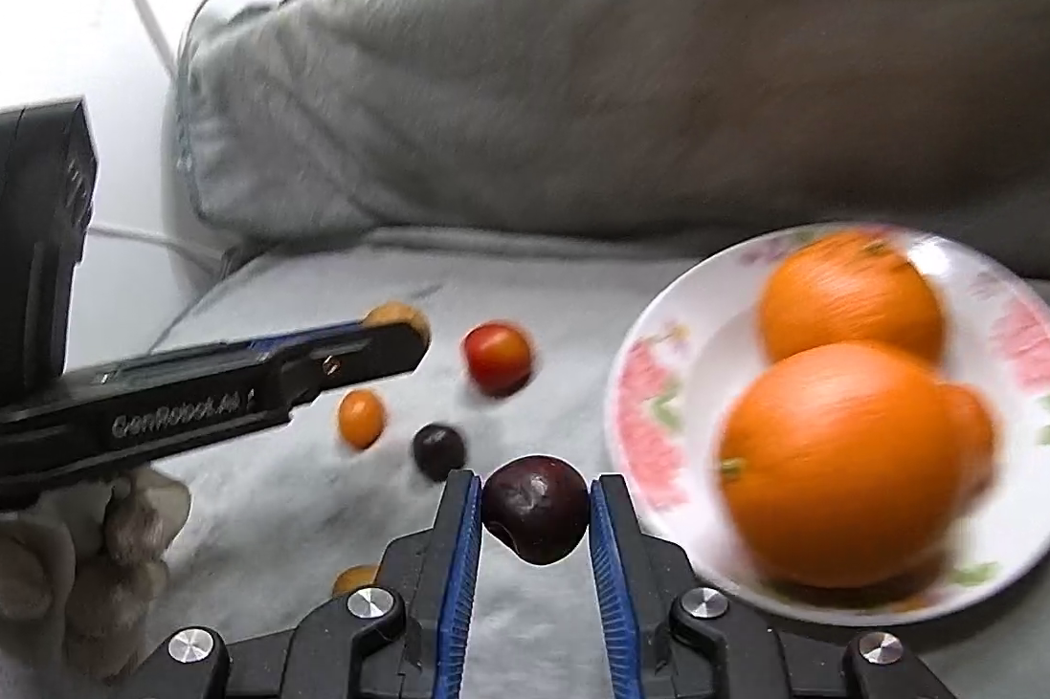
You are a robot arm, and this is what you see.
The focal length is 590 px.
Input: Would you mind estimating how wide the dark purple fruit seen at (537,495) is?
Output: Approx. 2.3 centimetres
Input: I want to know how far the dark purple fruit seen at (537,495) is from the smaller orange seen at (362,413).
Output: Approx. 17.2 centimetres
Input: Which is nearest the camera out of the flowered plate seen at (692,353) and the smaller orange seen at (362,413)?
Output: The flowered plate
